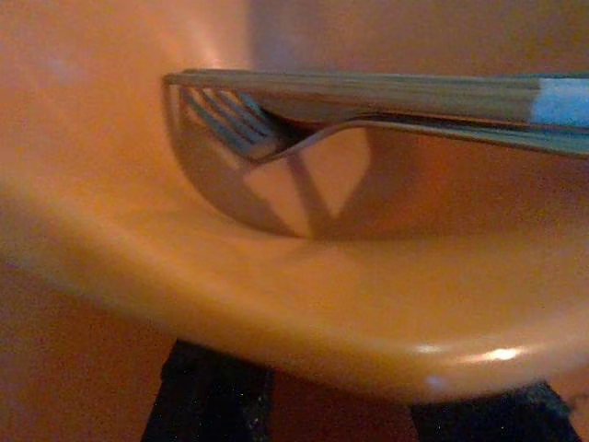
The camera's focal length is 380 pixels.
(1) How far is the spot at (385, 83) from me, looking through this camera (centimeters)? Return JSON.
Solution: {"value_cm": 7.3}
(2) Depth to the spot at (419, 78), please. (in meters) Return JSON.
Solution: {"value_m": 0.069}
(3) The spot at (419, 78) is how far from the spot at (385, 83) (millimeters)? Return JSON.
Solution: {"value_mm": 7}
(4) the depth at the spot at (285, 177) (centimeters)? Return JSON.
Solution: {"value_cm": 11.3}
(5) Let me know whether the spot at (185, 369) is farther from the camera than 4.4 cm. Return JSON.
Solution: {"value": true}
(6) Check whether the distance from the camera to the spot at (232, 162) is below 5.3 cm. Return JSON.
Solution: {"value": false}
